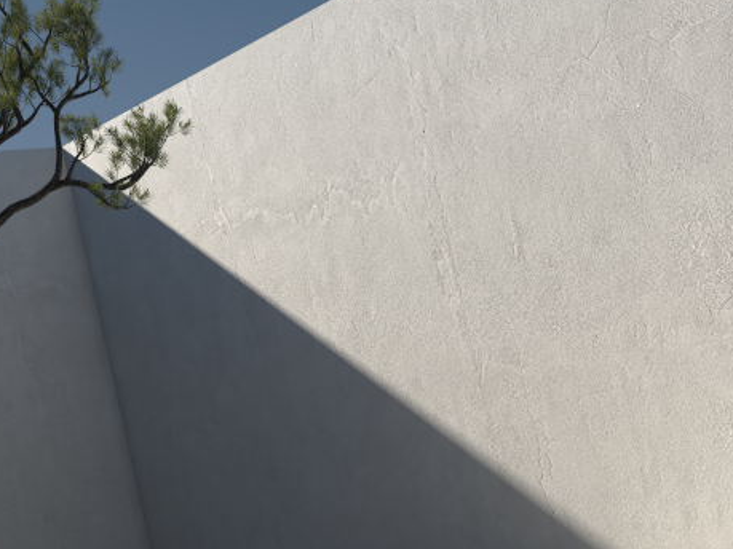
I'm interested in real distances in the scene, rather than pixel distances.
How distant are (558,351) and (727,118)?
1189mm

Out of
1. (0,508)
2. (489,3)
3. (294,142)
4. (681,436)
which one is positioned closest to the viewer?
(681,436)

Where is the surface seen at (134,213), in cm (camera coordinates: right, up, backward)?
(-130, 35, -796)

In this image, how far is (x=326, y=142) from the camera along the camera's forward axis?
6.84 metres

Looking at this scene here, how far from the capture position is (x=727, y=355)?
5.46 meters

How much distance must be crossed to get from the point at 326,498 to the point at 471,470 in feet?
3.27

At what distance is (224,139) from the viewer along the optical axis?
24.1 feet

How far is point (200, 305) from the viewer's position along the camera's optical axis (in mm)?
7634

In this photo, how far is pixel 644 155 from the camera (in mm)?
5634

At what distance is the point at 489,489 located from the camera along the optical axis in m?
6.33

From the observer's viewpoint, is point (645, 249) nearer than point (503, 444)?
Yes

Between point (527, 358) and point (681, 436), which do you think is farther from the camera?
point (527, 358)

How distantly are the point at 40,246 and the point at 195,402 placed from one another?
1.35 m

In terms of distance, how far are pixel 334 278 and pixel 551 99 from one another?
1.50m

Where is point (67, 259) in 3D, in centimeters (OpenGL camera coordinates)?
(-175, 9, -825)

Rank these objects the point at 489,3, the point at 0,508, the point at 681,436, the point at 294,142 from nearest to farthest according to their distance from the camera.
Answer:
the point at 681,436 < the point at 489,3 < the point at 294,142 < the point at 0,508

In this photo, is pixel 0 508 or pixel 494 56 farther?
pixel 0 508

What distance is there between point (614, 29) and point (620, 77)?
0.18 meters

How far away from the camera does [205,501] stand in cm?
779

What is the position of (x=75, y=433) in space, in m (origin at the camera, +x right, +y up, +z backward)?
(-1.68, -0.91, -8.03)

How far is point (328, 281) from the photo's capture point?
6.92 m

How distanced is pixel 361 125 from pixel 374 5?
0.53 meters

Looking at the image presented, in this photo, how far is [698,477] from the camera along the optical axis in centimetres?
558
